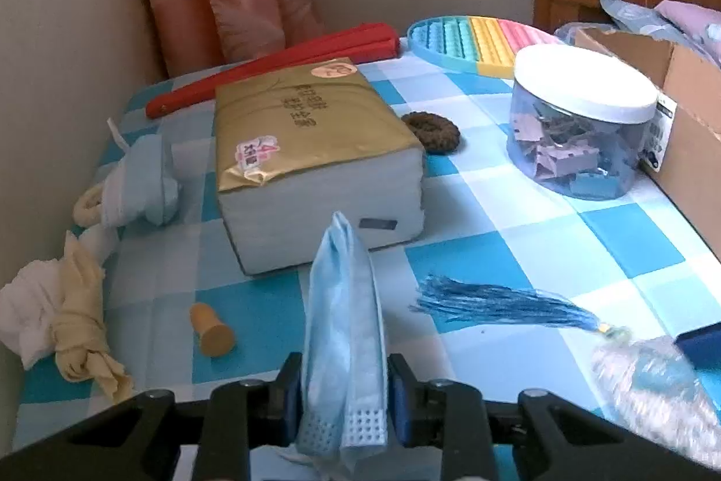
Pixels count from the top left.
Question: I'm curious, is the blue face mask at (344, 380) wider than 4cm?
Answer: no

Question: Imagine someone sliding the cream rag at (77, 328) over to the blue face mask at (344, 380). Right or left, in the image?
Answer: right

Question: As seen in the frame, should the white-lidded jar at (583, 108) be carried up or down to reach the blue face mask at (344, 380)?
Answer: down

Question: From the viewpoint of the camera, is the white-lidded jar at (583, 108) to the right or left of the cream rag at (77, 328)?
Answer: right

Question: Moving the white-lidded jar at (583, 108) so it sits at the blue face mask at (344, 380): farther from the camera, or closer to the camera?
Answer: closer

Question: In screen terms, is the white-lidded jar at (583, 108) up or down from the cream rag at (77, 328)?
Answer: up

